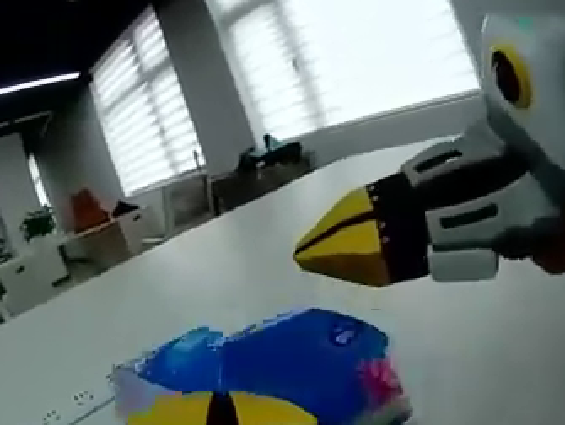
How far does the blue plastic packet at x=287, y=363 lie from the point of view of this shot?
0.15 meters
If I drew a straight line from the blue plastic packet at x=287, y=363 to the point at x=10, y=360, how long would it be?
0.53 meters
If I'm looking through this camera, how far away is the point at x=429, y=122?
1.92 meters
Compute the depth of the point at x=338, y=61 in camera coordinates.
2.17 meters
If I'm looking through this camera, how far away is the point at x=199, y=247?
0.85 meters
